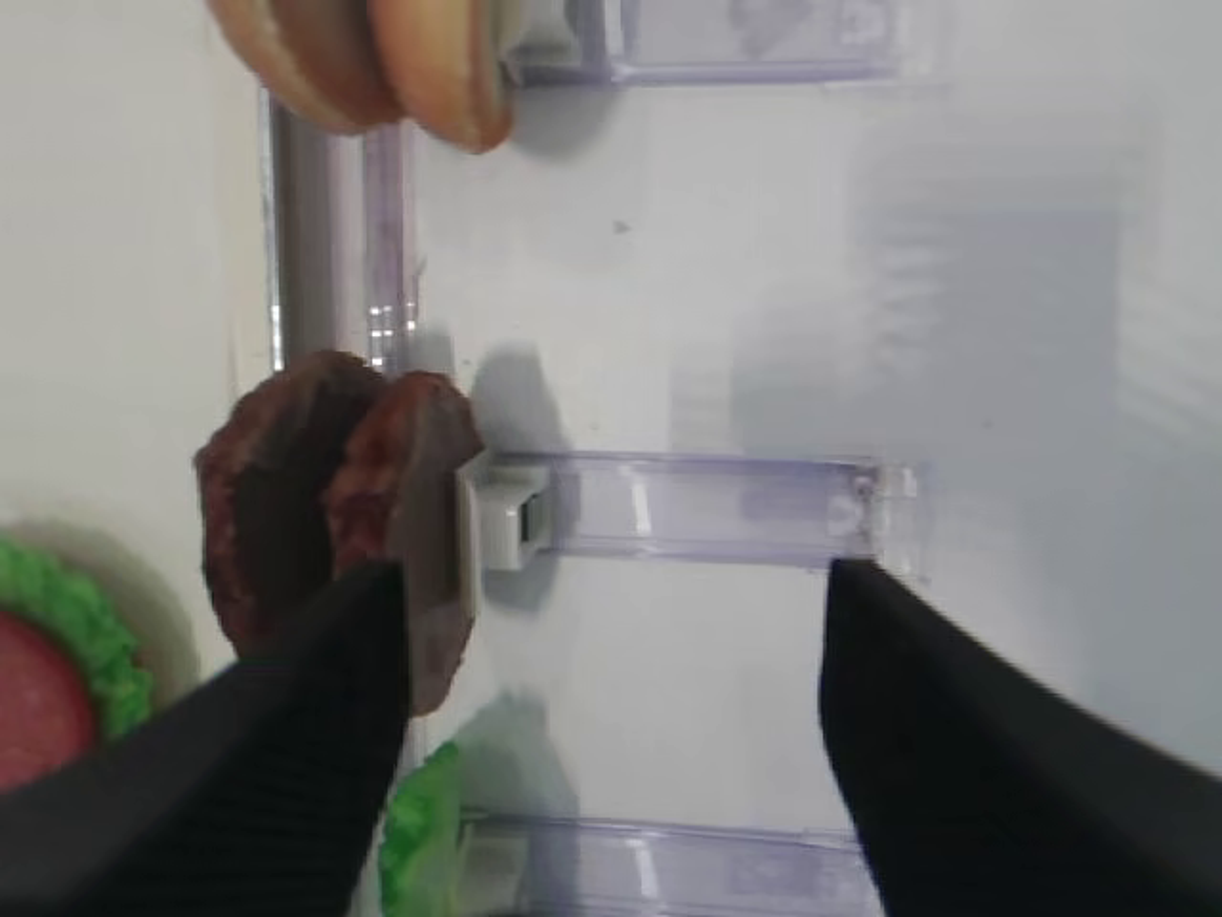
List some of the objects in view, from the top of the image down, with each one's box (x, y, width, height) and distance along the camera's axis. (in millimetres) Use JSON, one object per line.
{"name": "toy burger bun", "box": [208, 0, 195, 134], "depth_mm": 211}
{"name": "toy burger bun", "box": [369, 0, 152, 153], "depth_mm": 205}
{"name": "clear plastic rail", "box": [506, 0, 414, 86], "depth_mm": 263}
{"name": "brown toy meat patty", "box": [195, 352, 191, 303], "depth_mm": 222}
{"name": "brown toy meat patty", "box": [325, 373, 158, 343], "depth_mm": 218}
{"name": "clear plastic rail", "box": [475, 453, 449, 124], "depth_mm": 301}
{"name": "green toy lettuce", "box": [0, 539, 153, 200], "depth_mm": 303}
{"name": "brown toy meat patty", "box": [0, 608, 97, 185], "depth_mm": 298}
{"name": "green toy lettuce", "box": [378, 743, 84, 174], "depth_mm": 248}
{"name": "clear plastic rail", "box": [458, 818, 426, 99], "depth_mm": 320}

